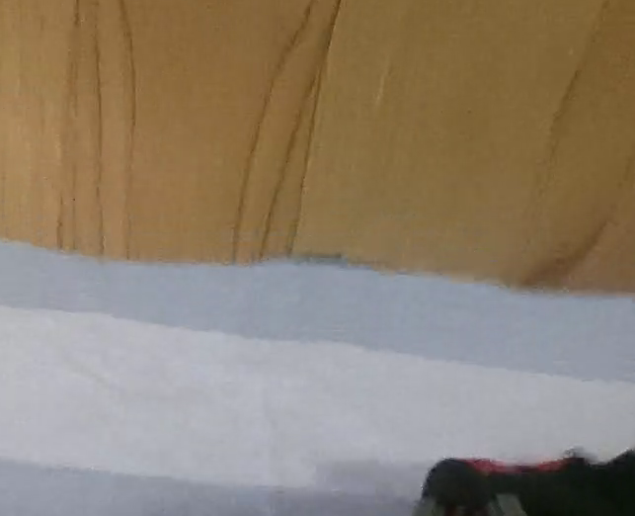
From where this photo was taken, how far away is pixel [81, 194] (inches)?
11.2
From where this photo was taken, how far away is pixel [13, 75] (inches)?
10.0
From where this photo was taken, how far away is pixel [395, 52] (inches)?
10.1
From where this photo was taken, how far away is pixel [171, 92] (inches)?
10.4
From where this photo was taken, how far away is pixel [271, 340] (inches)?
9.5
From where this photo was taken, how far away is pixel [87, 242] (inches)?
11.5
